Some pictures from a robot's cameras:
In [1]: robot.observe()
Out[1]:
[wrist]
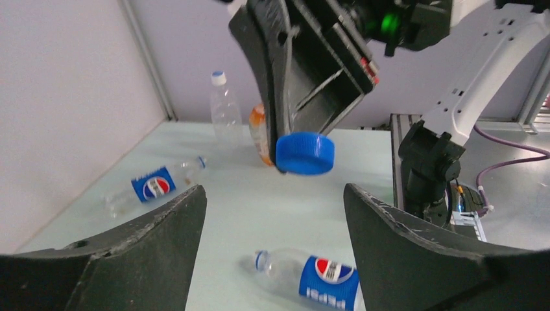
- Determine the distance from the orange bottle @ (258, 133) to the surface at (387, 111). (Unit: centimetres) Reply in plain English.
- I'd say 39.2 cm.
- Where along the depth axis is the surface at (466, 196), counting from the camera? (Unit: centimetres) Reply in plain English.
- 51.0 cm or so.
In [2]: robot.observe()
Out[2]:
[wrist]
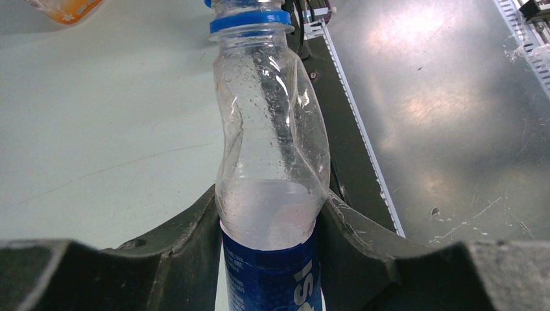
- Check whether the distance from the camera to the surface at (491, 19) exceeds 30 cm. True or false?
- true
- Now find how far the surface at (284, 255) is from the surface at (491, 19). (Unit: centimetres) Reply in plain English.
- About 63.5 cm apart.
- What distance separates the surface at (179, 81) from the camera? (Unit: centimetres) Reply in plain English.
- 43.2 cm or so.
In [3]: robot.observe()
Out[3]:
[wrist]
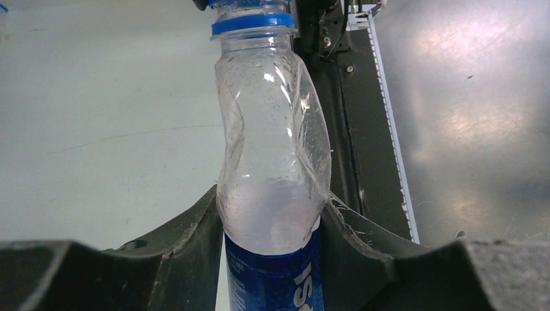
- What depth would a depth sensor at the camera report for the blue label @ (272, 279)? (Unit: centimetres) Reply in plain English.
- Depth: 10.1 cm.
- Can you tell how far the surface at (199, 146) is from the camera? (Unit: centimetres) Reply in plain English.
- I'd say 39.0 cm.
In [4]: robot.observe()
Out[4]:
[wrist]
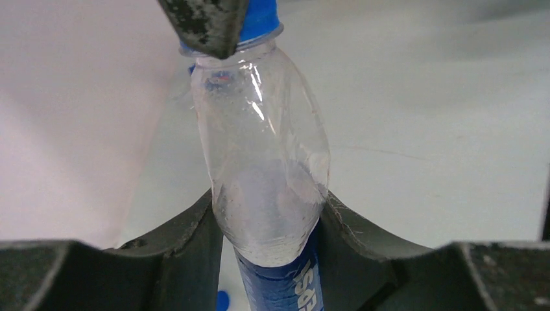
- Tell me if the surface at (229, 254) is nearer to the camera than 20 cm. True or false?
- false
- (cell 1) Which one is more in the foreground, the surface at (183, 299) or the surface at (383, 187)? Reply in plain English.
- The surface at (183, 299).
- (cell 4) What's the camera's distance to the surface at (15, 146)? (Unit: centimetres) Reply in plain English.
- It's roughly 51.5 cm from the lens.
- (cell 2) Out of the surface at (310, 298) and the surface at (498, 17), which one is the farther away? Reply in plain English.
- Probably the surface at (498, 17).
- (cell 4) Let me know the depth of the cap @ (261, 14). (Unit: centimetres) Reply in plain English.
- It's about 7.6 cm away.
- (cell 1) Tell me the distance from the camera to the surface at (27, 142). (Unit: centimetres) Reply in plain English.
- Depth: 57.7 cm.
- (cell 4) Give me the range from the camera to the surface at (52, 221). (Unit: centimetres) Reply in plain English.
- Around 57.2 cm.
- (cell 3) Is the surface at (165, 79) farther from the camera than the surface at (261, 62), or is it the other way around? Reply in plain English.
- The surface at (165, 79) is further away.
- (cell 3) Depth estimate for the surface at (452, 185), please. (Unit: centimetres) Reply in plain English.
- Estimated at 38.1 cm.
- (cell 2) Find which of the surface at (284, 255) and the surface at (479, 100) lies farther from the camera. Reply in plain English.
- The surface at (479, 100) is the more distant one.
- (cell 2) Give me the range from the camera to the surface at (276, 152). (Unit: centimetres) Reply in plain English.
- Estimated at 9.5 cm.
